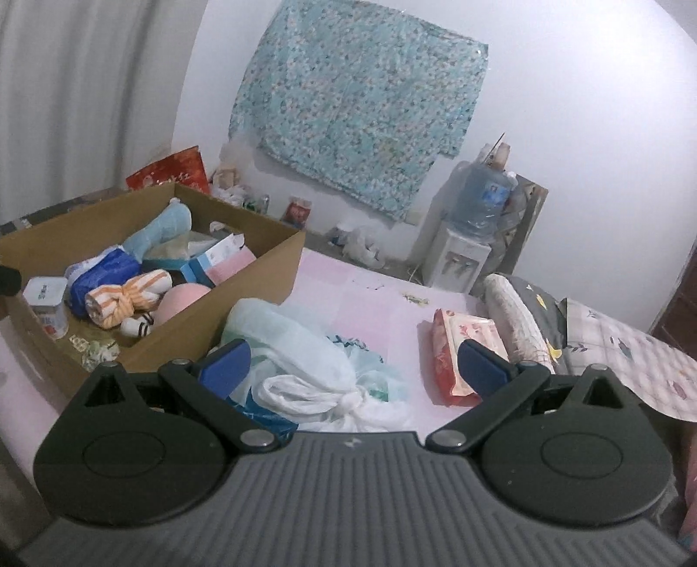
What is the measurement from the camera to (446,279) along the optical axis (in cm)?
177.4

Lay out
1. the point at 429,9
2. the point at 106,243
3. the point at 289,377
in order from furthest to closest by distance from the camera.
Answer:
1. the point at 429,9
2. the point at 106,243
3. the point at 289,377

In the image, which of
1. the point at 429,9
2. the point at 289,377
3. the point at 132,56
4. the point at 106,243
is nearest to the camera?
the point at 289,377

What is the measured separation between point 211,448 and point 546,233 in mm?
2063

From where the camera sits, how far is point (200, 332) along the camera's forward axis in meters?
0.28

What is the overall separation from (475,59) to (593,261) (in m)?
1.43

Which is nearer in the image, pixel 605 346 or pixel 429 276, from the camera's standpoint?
pixel 605 346

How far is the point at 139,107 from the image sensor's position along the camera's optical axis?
1.29 m

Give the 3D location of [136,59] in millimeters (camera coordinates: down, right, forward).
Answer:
(-1112, -1117, 1136)

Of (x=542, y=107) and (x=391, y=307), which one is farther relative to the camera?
(x=542, y=107)

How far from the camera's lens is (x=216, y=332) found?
1.026 feet

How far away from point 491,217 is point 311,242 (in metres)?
1.00

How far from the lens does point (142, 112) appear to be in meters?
1.30

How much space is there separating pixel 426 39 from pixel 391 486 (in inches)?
79.92

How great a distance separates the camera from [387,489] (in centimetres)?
4.7

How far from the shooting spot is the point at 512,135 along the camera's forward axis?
157.7 centimetres

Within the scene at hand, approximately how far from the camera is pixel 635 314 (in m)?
1.76

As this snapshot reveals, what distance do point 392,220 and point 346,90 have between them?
81.1 cm

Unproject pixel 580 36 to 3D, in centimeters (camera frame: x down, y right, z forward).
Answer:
(-146.9, 139.3, 123.6)

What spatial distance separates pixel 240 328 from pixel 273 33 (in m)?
2.06

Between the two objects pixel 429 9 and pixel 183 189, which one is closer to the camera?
pixel 183 189

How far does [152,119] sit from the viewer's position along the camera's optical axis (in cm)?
130.7

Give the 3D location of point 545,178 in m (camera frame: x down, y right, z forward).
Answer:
(-0.564, 1.108, 1.615)
